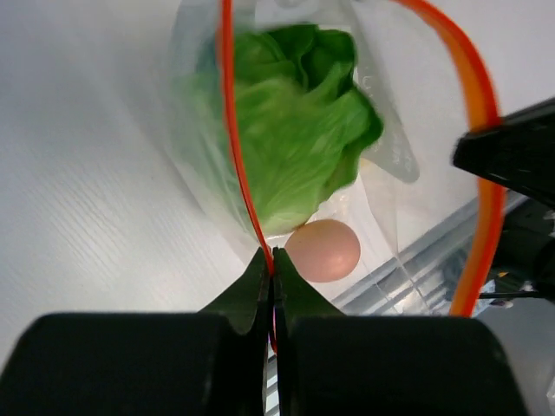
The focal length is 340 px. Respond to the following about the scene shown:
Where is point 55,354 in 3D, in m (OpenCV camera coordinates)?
(-0.020, 0.013, 0.031)

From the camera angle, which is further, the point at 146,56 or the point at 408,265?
the point at 408,265

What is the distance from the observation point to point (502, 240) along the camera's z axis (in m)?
0.447

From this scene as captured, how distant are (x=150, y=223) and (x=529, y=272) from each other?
43.6 cm

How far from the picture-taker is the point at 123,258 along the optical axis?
0.965ft

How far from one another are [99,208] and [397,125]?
0.301 meters

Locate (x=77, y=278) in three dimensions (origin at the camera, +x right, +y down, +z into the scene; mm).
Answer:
(-171, 57, 285)

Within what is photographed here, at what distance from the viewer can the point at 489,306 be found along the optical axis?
1.615 feet

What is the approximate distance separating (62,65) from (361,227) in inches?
12.16

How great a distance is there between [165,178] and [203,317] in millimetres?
276

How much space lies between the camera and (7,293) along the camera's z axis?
0.882ft

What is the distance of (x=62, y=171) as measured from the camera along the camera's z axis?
26.2cm

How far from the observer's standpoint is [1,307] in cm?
27.0

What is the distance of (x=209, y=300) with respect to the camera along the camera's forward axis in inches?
13.07

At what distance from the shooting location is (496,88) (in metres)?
0.396

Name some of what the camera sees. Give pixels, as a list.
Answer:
- unsealed zipper (232, 130)

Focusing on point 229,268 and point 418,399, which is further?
point 229,268

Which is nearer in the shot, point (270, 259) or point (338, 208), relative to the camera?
point (270, 259)
